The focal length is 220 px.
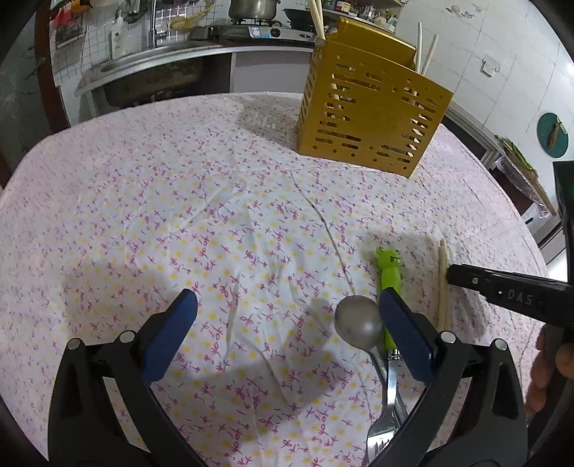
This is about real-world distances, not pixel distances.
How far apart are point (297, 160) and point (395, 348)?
0.645ft

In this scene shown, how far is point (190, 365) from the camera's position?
0.104 metres

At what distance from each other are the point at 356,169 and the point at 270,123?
0.411 ft

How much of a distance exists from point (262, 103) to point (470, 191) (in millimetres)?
378

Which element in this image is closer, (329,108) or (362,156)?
(329,108)

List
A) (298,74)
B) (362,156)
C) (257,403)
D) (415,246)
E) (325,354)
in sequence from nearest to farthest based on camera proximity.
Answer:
(257,403) < (325,354) < (415,246) < (362,156) < (298,74)

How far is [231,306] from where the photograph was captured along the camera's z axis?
130mm

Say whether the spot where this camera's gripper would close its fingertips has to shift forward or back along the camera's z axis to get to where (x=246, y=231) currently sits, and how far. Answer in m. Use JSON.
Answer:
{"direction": "forward", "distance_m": 0.034}

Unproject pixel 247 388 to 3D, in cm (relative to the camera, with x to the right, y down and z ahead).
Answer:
(-2.3, 9.2, 10.3)

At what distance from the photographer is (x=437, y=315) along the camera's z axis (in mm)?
145

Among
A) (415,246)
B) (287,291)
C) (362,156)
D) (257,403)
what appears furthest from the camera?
(362,156)

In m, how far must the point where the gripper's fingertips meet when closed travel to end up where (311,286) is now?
0.024

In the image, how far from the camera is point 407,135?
20.8 cm

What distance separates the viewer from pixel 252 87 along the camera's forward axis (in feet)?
2.983

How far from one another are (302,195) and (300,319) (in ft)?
0.356

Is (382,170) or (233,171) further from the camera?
(382,170)

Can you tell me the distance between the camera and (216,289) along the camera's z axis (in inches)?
5.32

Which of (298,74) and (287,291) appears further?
(298,74)

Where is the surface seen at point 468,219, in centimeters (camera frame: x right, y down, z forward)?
(25.2, -1.4, 23.1)

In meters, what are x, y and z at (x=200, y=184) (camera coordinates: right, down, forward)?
(-0.077, -0.040, 0.183)

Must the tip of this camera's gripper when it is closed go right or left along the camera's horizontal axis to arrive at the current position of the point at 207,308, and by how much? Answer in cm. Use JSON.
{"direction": "left", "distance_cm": 4.9}

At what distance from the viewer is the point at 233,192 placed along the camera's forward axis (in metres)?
0.184

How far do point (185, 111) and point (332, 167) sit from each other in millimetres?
221

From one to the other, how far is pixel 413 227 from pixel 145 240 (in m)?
0.242

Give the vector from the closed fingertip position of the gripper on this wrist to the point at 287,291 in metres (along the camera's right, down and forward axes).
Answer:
(0.000, 0.006, 0.012)

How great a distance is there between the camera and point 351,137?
0.219 metres

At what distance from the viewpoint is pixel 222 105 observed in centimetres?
28.2
